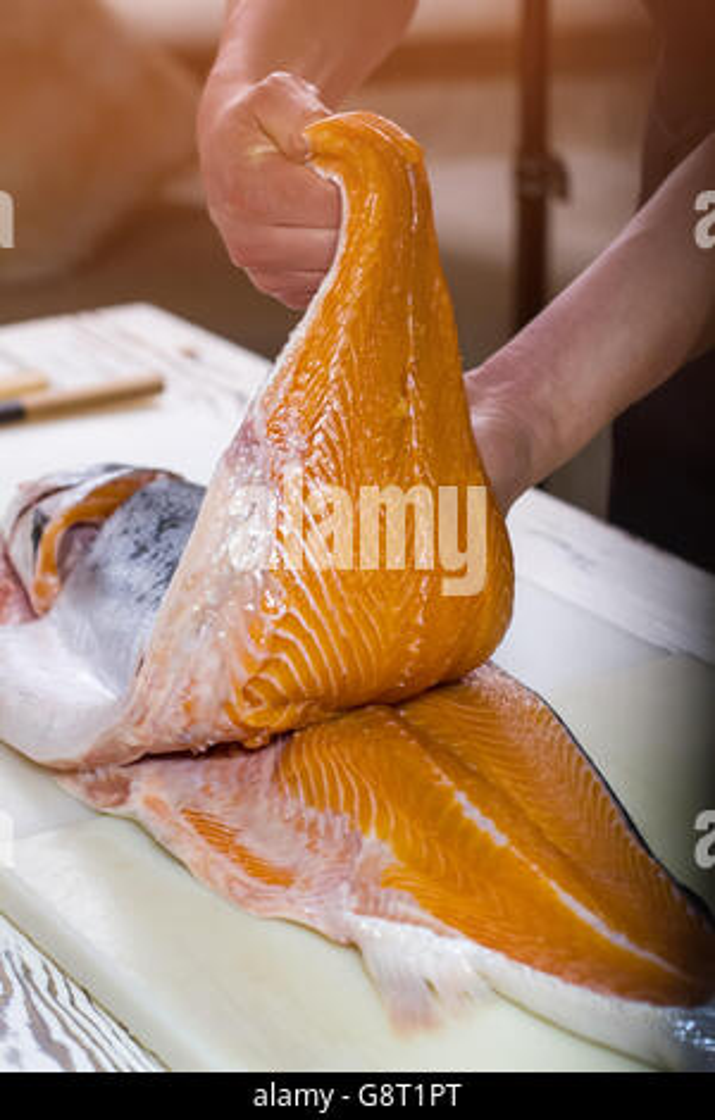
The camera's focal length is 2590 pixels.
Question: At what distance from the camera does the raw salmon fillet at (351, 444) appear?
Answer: Seen from the camera, the raw salmon fillet at (351, 444) lies at a depth of 112.2 cm.

